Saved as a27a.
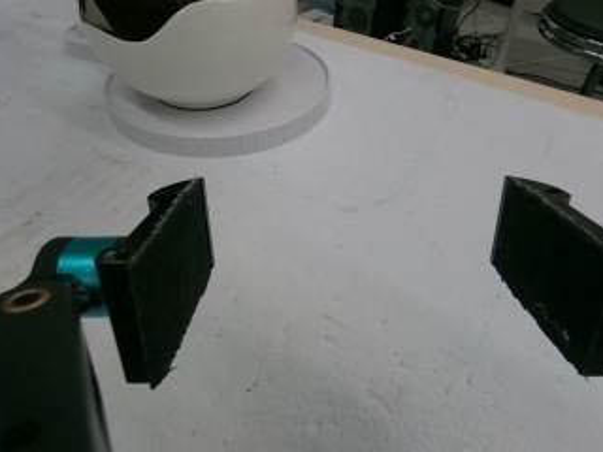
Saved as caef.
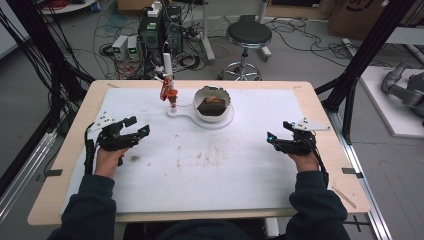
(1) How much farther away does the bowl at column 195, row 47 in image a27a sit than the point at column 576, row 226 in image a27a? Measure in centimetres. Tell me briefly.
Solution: Just about 14.8 cm.
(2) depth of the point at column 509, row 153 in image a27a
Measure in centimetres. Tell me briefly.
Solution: Looks like 27.5 cm.
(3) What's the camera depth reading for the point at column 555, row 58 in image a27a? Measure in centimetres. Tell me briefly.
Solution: Its depth is about 174.6 cm.
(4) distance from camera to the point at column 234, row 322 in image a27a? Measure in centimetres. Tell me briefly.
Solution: Roughly 18.4 cm from the viewpoint.
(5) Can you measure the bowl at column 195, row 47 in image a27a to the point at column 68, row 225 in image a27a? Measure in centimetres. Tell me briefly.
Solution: Straight line: 11.8 cm.
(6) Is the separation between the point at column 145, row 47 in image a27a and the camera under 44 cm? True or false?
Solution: true
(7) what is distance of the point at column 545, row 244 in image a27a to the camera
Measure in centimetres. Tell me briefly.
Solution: Approximately 8.7 cm.
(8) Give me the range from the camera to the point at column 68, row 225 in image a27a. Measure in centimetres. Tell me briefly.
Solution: I'd say 22.6 cm.
